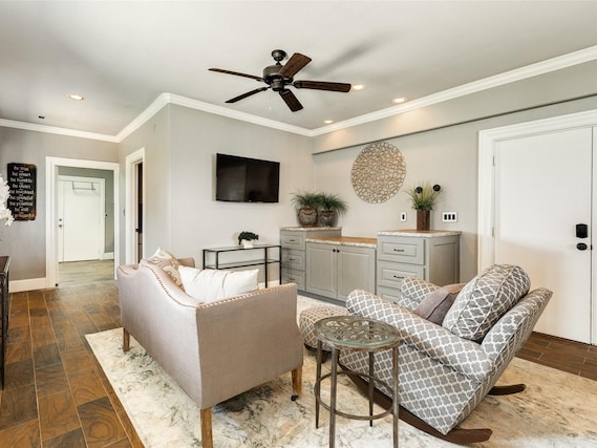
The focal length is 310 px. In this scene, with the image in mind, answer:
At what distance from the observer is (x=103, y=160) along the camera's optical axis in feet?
17.6

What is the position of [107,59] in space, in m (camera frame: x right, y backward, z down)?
(-1.73, -2.80, -1.49)

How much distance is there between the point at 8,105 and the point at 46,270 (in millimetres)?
2414

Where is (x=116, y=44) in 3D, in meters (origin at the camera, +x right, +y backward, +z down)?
(-1.51, -2.56, -1.49)

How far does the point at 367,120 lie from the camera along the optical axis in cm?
444

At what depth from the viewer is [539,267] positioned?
10.5 ft

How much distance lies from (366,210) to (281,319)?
3.16 meters

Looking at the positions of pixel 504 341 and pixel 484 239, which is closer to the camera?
pixel 504 341

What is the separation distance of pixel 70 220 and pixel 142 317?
7018 mm

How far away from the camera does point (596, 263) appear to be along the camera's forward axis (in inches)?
115

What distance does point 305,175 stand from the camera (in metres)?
5.26

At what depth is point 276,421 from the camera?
175 centimetres

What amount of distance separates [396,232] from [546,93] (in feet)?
6.07

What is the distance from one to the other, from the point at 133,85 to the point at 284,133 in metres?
2.23

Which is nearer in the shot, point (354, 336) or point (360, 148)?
point (354, 336)

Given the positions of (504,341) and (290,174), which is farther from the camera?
(290,174)

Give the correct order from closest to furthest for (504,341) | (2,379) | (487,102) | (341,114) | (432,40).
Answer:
(504,341) < (2,379) < (432,40) < (487,102) < (341,114)

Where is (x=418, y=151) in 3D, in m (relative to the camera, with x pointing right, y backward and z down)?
(1.52, -4.07, -0.93)

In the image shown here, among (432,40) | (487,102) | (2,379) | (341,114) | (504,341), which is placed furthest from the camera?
(341,114)

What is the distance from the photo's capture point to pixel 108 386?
2.08 meters

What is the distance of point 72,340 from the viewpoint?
2834 millimetres

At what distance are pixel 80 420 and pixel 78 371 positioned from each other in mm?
668

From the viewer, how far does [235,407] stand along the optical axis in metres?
1.87
